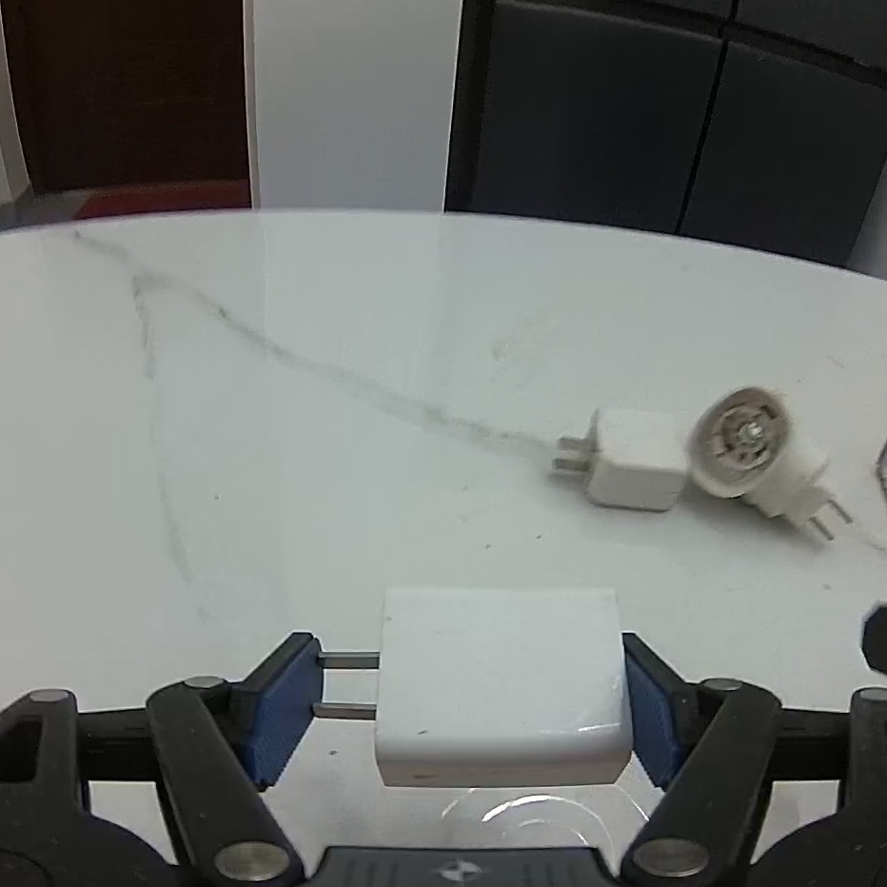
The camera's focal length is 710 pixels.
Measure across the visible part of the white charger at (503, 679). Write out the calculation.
Real size ≈ 4.0 cm
Endpoints: (503, 788), (504, 589)
Size in the image = √((504 − 503)² + (788 − 589)²) = 199 px
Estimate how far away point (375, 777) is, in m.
0.239
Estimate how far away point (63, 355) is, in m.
0.378
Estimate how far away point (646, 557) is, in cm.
31.9
